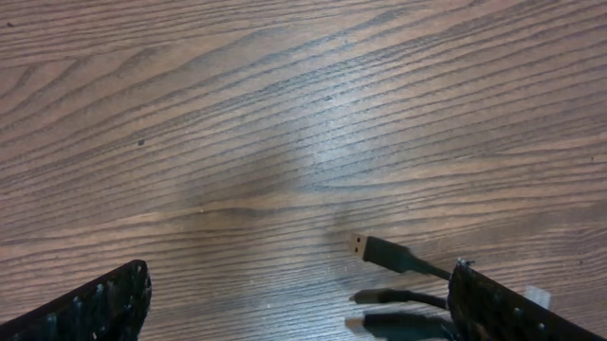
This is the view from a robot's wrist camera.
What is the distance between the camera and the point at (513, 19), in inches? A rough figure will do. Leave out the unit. 9
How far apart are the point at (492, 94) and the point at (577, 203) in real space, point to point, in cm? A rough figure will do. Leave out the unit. 11
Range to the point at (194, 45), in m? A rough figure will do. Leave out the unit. 0.22
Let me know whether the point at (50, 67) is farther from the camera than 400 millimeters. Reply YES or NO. NO.
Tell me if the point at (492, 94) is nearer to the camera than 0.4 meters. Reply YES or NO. YES.
